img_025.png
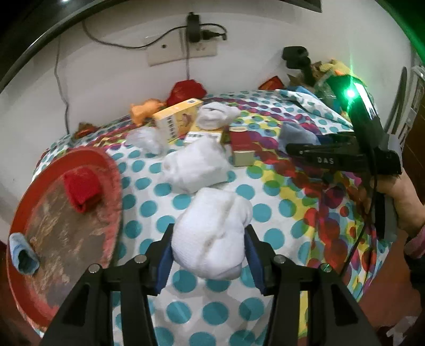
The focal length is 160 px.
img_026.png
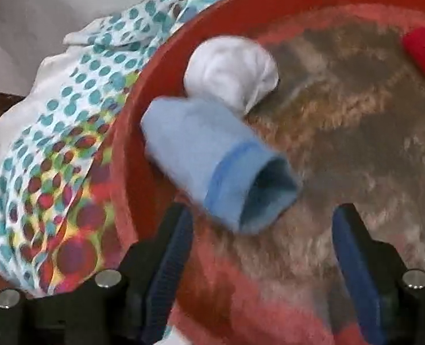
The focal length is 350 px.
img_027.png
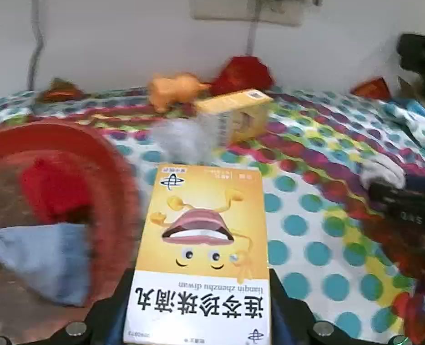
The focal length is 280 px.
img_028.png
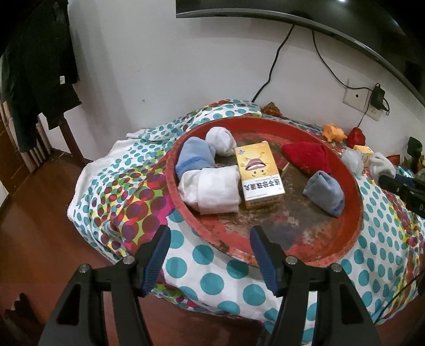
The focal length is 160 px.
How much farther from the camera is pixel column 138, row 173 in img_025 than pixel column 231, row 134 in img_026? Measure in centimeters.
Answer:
5.2cm
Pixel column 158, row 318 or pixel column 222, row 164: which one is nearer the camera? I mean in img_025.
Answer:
pixel column 158, row 318
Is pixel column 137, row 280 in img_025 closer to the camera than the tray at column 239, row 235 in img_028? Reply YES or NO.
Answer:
YES
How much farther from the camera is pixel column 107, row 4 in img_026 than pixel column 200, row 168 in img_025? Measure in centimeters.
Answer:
45.5cm
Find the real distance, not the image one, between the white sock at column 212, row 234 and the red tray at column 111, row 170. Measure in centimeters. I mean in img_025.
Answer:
16.8cm
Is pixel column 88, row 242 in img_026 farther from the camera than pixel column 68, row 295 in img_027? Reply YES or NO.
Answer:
YES
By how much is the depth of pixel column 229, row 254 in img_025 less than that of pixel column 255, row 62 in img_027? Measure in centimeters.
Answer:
31.2cm
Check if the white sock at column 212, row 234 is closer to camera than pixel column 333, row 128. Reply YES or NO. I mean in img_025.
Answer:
YES
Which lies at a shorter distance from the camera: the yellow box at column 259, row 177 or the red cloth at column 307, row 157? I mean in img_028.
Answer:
the yellow box
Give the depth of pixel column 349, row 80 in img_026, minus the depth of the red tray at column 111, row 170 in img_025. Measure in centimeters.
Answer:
5.0cm
